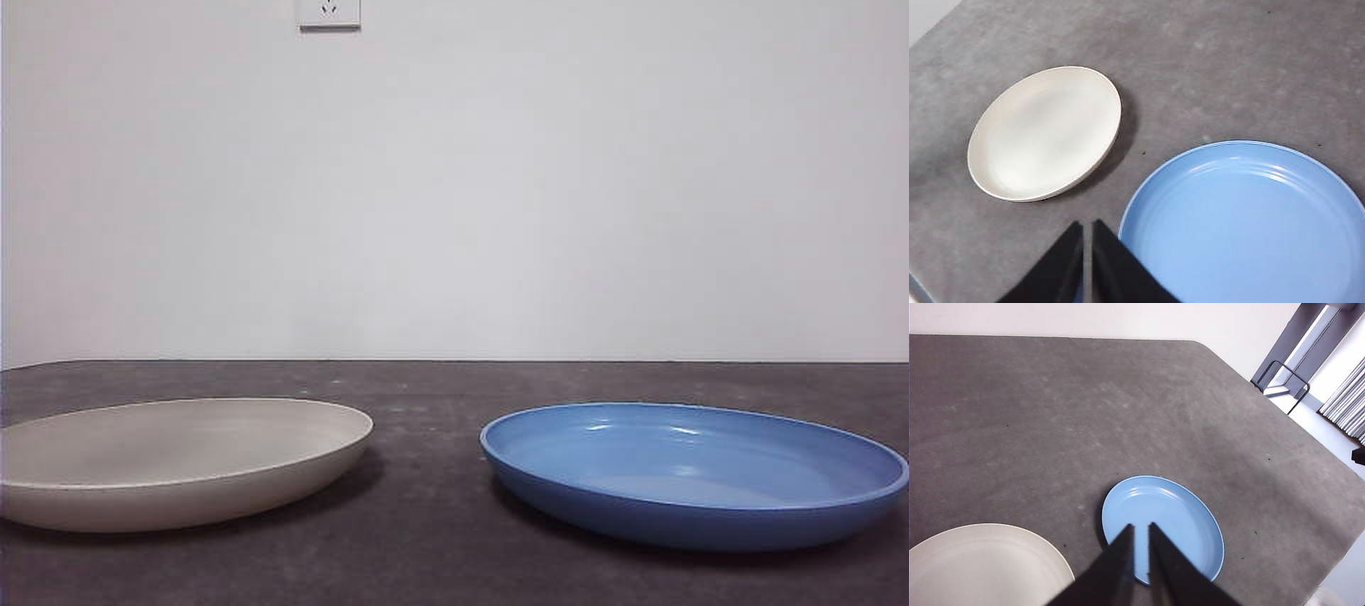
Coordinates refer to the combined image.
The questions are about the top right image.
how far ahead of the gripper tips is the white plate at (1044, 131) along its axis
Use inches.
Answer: Something like 15.6 in.
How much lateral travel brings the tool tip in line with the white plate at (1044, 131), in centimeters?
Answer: 5.1 cm to the left to line up with the white plate at (1044, 131).
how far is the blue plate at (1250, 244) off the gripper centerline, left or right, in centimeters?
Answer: Something like 13.8 cm to the right.
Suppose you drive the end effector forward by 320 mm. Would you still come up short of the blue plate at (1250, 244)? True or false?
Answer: False
